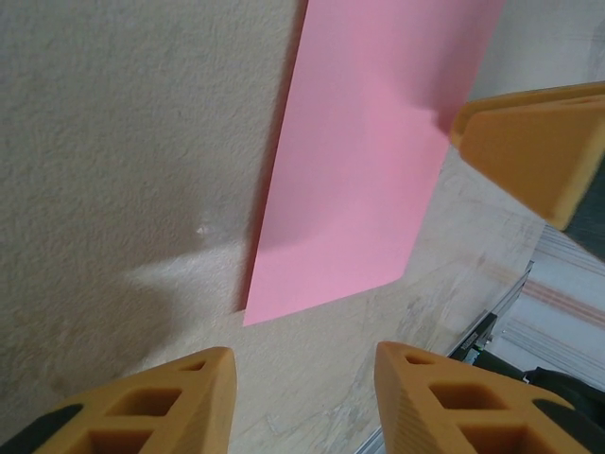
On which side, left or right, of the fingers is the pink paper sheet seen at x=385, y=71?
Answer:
Right, that's it.
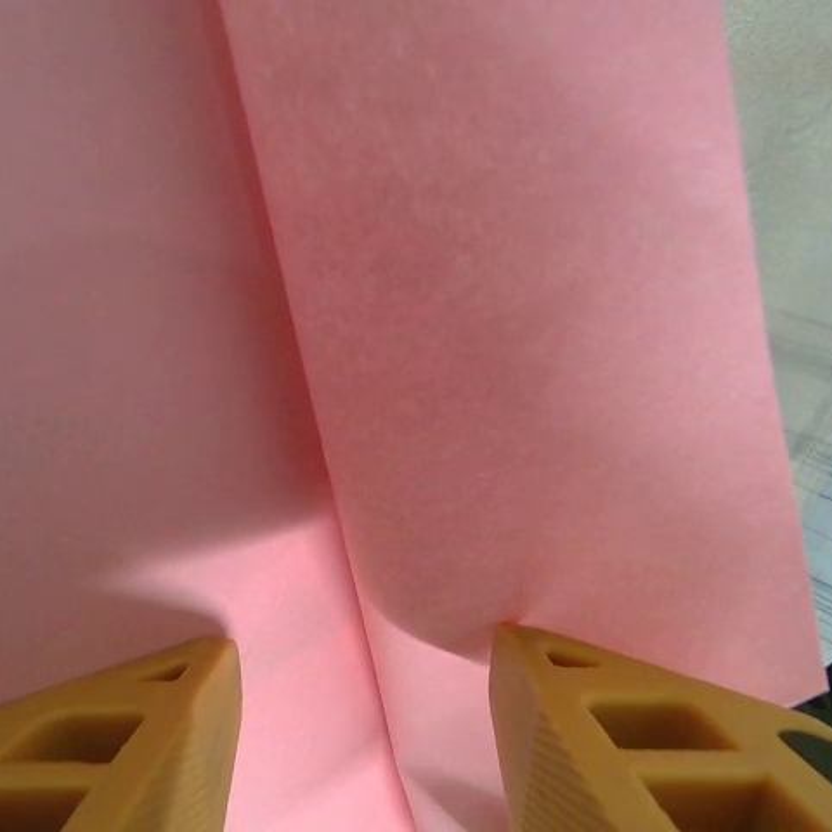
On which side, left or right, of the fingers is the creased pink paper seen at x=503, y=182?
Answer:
Right, that's it.
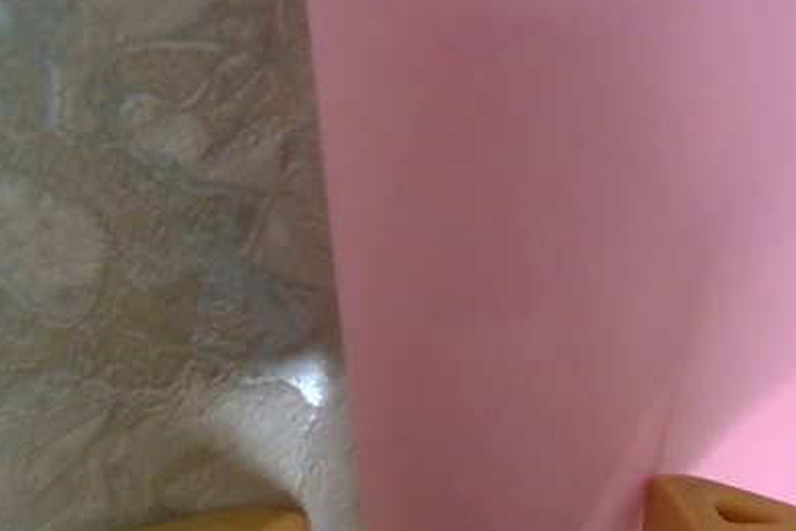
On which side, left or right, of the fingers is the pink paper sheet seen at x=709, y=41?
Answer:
Right, that's it.
